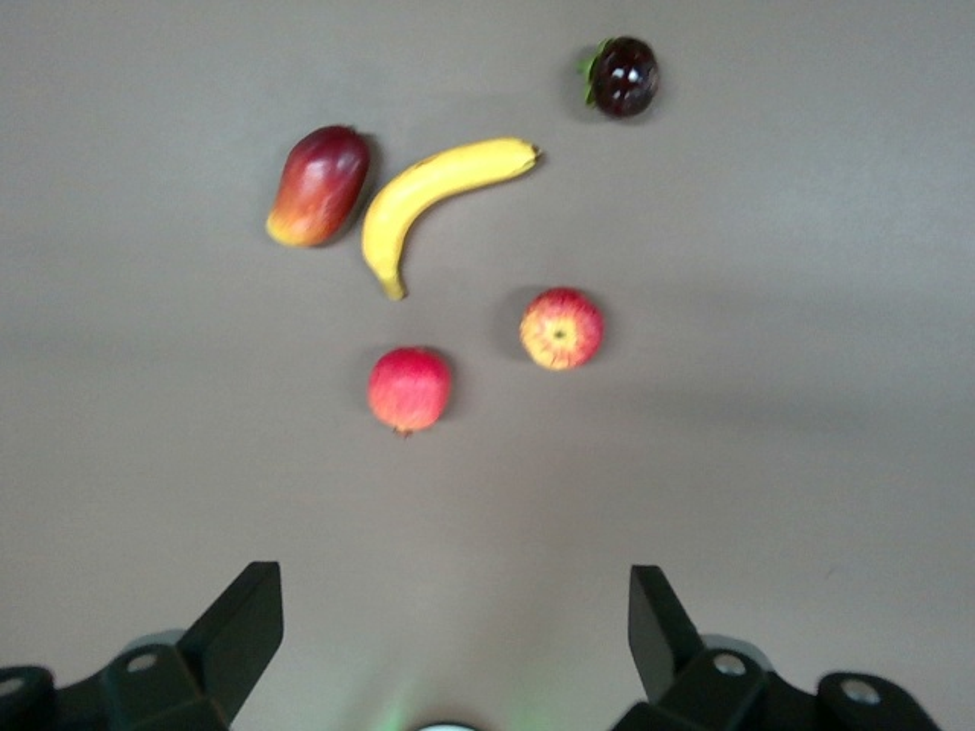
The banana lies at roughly 51 cm from the camera.
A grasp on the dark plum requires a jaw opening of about 6 cm.
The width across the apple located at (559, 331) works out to 7 cm.
